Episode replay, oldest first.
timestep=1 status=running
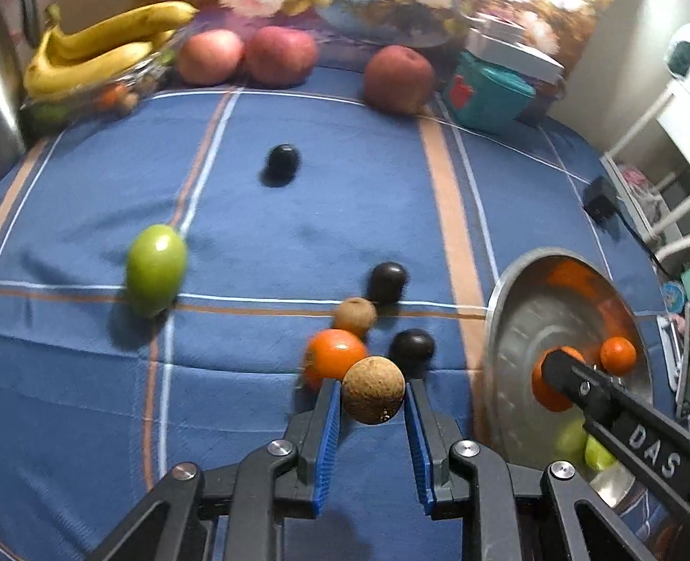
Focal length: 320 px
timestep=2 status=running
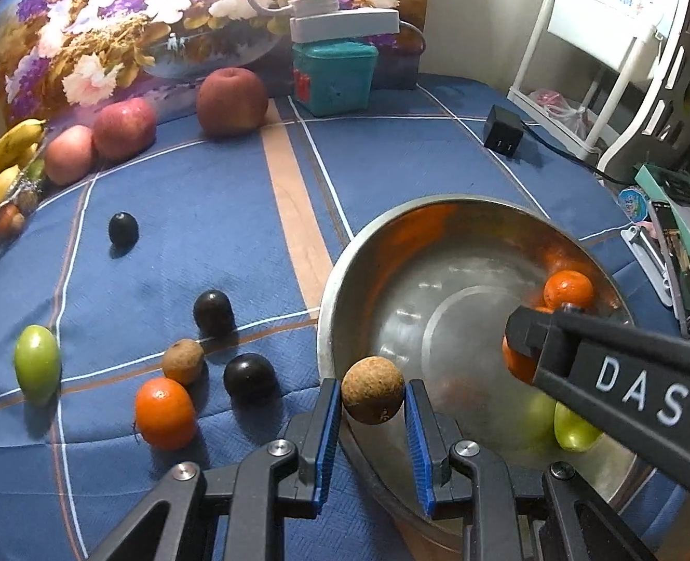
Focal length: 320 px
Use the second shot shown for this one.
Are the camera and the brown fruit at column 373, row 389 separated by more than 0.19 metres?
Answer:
no
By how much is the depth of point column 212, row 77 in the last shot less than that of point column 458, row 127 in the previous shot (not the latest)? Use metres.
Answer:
0.073 metres
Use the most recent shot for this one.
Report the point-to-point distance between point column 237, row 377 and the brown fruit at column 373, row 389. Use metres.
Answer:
0.073 metres
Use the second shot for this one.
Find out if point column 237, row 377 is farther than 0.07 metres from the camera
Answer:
yes
